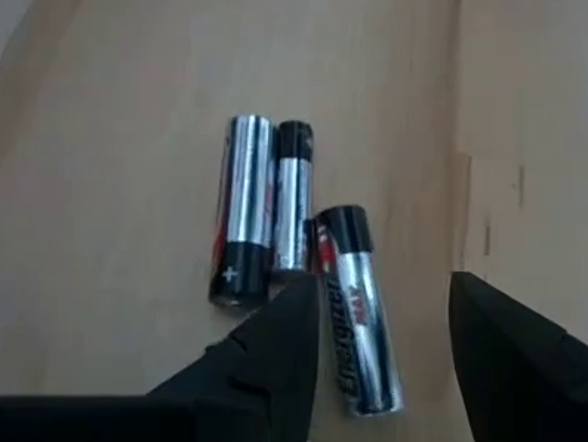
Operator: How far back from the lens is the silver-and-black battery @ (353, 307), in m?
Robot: Approximately 0.111 m.
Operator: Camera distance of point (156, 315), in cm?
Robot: Approximately 11.8 cm.
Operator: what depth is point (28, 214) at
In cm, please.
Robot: It's roughly 12.7 cm from the lens.
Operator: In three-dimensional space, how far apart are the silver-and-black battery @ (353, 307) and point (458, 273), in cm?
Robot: That's roughly 2.5 cm.
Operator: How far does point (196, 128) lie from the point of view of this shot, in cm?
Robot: Approximately 14.0 cm.
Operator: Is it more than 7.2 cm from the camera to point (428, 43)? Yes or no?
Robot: Yes
